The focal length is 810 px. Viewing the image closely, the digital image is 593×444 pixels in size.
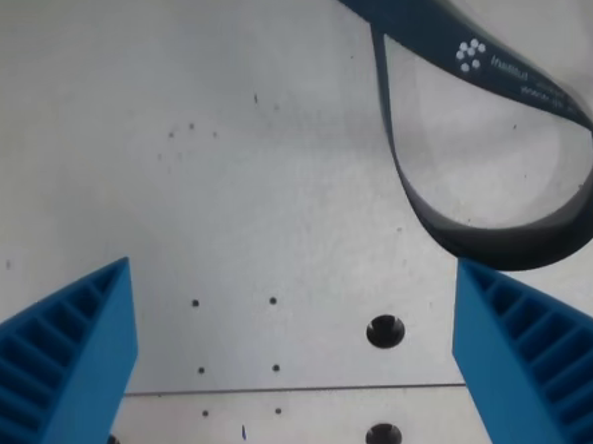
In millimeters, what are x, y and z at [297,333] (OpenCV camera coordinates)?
(1, 53, 379)

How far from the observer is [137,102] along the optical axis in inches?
13.26

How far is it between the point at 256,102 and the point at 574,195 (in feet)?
0.472

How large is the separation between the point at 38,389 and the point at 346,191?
0.820 ft

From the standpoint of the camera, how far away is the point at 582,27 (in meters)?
0.329

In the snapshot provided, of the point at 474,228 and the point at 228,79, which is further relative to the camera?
the point at 474,228

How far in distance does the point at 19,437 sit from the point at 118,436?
1.019 feet

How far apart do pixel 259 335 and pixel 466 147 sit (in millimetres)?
128

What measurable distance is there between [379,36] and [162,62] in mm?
87

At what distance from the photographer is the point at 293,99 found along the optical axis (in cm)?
33.8

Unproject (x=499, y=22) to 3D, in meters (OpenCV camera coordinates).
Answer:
(0.081, -0.079, 0.328)

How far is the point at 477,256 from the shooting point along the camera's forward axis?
1.180 feet

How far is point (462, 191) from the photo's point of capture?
0.354m

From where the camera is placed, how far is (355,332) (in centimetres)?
38.0

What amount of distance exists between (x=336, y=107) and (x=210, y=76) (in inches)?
2.09

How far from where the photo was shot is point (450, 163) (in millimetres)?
349

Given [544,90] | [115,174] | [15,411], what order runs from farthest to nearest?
[115,174] > [544,90] > [15,411]

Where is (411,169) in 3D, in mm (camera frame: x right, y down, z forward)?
(50, -23, 350)

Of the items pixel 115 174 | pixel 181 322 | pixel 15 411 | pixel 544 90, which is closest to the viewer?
pixel 15 411

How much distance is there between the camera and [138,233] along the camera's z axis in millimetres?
359

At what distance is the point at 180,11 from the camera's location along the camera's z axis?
32.4 cm

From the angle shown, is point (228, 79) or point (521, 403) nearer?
point (521, 403)

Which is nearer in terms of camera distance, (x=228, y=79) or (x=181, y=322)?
(x=228, y=79)
